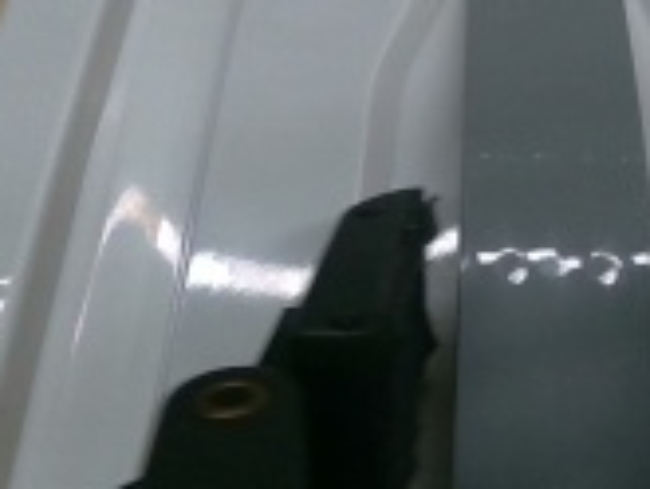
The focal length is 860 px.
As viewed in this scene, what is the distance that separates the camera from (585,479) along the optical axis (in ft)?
0.266

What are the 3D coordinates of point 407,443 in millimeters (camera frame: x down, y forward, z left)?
(19, 82, -8)

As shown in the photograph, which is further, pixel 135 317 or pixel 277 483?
pixel 135 317

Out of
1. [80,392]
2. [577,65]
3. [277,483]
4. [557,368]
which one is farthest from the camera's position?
[80,392]

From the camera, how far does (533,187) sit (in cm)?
9.5

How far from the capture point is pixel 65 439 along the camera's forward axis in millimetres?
128

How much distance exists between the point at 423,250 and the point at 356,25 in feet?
0.218

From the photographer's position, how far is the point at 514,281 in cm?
9.1

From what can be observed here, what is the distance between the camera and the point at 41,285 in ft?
0.443

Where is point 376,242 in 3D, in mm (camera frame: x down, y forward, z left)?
(0, 92, -6)

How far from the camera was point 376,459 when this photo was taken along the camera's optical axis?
7.5 centimetres

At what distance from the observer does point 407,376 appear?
0.081 meters

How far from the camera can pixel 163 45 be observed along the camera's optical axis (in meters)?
0.151

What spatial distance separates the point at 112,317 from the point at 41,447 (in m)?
0.020

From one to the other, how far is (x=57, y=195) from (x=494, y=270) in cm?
7.6

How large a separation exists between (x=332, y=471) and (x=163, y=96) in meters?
0.088

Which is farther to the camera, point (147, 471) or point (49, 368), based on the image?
point (49, 368)

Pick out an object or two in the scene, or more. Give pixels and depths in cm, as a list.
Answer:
- white lid (147, 104): 14.7 cm
- grey handle (553, 321): 8.9 cm
